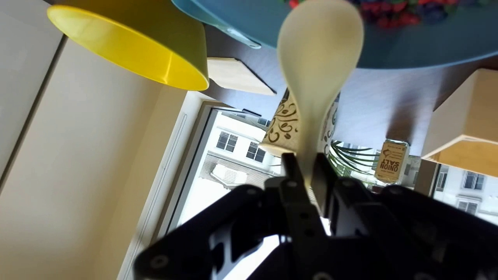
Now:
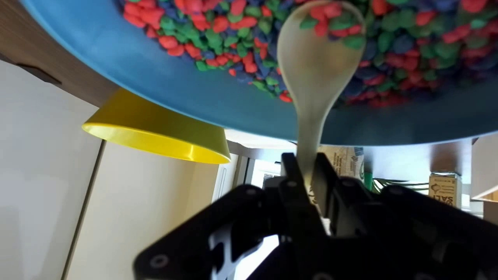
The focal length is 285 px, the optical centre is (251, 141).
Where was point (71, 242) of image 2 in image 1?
[7, 162]
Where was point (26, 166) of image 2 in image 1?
out of view
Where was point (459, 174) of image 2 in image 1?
[409, 143]
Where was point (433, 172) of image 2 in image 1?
[388, 139]
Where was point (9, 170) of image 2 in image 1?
out of view
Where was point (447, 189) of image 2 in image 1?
[396, 155]
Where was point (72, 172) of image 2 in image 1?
[13, 87]
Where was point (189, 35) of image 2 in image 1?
out of view
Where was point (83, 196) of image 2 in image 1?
[24, 116]
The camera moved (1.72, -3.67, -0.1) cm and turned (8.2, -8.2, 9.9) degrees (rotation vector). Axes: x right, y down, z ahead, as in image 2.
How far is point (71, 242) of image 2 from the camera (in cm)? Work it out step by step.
In image 1: (7, 162)
Lens distortion: small
With the camera's turn undone = (7, 162) rotated by (-8.2, 8.2, -9.9) degrees = (74, 235)
Parallax in y = 235 - 242 = -7 px, too small to triangulate
Depth ≈ 153.1 cm
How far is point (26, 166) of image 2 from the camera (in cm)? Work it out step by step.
In image 1: out of view, so can't triangulate
Depth ≈ 144.7 cm
